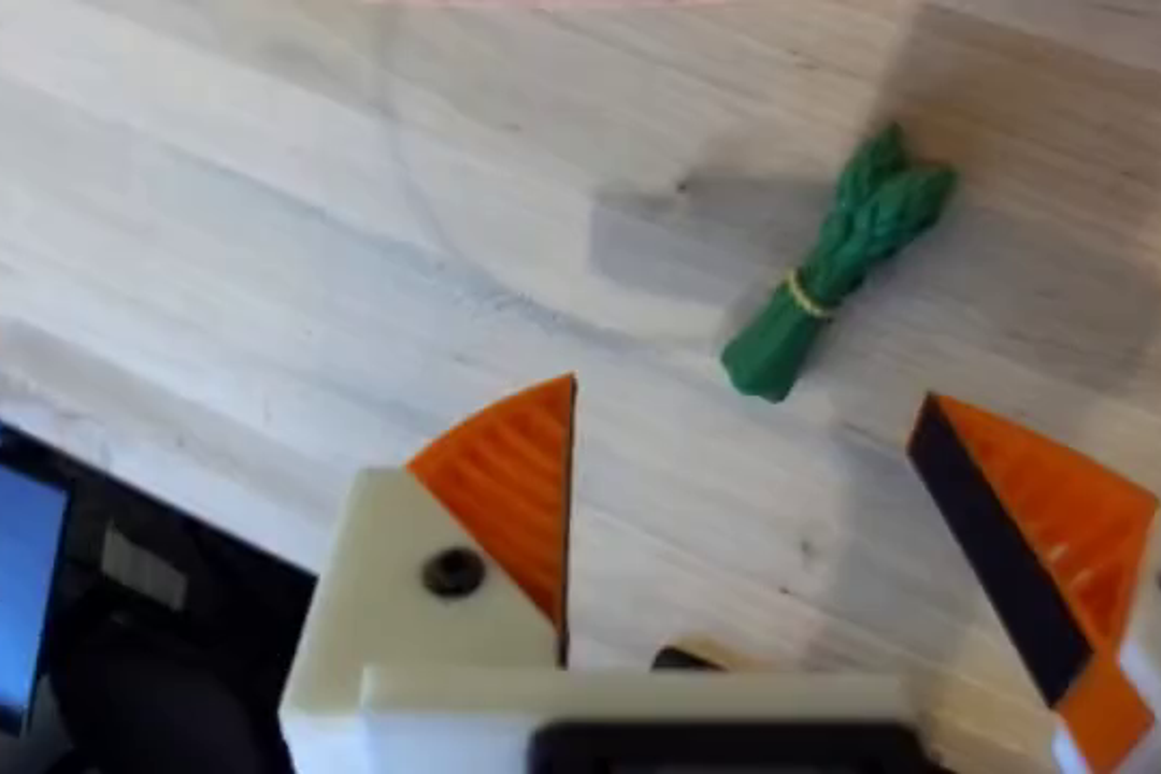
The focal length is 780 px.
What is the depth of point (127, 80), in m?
0.348
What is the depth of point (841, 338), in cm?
28.6
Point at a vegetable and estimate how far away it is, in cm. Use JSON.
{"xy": [837, 263], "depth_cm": 25.1}
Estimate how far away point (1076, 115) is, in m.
0.230
